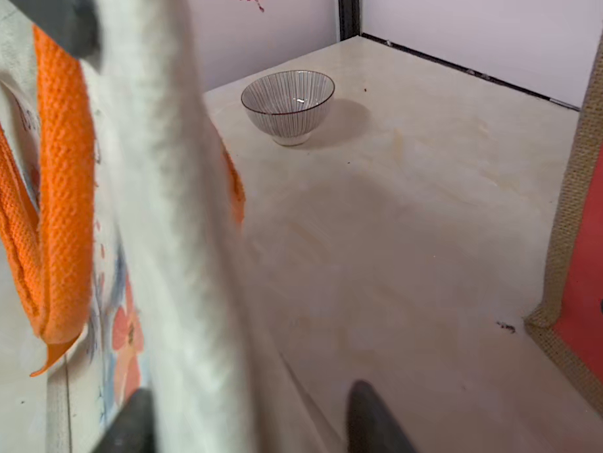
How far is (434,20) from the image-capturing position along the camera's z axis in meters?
0.69

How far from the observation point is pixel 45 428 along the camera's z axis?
314 mm

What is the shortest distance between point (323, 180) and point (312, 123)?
6.4cm

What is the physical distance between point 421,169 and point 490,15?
0.28m

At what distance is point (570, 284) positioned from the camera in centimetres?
30.7

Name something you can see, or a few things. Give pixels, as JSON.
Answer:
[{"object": "bag", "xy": [183, 190]}]

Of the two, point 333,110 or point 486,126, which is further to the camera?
point 333,110

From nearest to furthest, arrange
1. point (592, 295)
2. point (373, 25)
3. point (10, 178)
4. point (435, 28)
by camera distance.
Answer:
1. point (10, 178)
2. point (592, 295)
3. point (435, 28)
4. point (373, 25)

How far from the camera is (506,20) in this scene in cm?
60.2

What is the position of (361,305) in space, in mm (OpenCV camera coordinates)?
(45, 55, 370)

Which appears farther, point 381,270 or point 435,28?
point 435,28

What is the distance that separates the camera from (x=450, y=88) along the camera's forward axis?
0.61m

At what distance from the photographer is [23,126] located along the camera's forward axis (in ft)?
0.59

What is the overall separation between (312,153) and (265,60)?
13.30 inches

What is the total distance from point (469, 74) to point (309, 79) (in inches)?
10.50

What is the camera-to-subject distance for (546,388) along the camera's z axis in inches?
12.34

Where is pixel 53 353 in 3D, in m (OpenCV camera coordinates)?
(-0.196, 0.092, 0.345)

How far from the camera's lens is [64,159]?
0.13 metres
